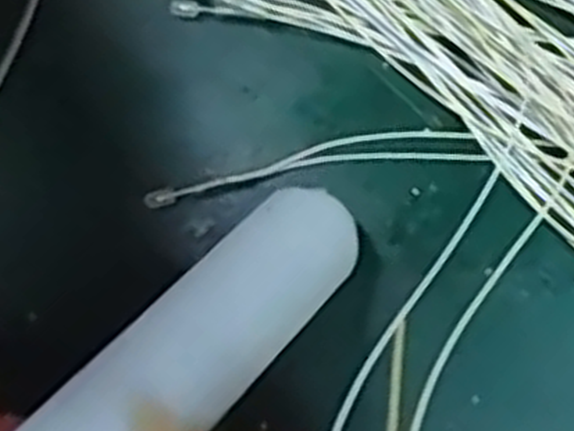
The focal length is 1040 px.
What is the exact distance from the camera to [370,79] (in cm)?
20.5

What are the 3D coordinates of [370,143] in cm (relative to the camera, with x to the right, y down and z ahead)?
(1.6, -1.4, 20.1)

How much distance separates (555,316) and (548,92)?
42mm

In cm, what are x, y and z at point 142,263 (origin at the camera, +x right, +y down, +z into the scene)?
(-2.7, 0.9, 20.3)

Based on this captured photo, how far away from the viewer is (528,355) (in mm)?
190

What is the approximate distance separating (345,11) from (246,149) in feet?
0.112

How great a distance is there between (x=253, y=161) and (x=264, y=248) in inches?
1.42

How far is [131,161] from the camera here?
0.705 feet

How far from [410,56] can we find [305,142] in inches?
1.05

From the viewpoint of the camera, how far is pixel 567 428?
184 millimetres

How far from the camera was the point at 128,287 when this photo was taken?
0.658 feet

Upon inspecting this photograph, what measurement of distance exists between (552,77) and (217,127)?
0.221 ft

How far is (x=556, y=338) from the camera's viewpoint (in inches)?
7.47

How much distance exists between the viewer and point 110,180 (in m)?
0.213

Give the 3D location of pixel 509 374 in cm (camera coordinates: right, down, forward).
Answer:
(4.1, 2.9, 18.9)

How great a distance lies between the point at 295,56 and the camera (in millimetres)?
210

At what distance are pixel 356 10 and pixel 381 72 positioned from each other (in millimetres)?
14

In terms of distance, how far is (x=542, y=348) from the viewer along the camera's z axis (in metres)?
0.190
